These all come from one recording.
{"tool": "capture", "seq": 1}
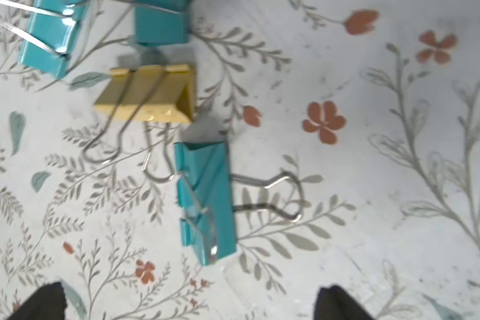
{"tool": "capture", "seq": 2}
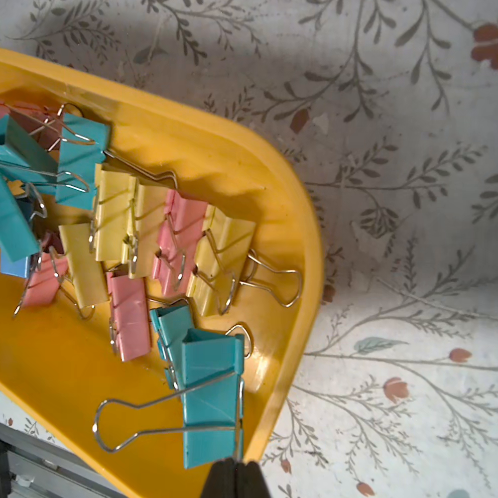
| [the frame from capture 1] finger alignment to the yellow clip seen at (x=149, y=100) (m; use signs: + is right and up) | [-0.022, 0.023] |
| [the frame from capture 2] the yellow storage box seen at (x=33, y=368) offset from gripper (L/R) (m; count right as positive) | -0.128 |
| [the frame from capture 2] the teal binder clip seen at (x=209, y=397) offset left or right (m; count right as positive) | -0.015 |
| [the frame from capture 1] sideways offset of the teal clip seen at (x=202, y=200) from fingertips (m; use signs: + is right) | 0.003 |
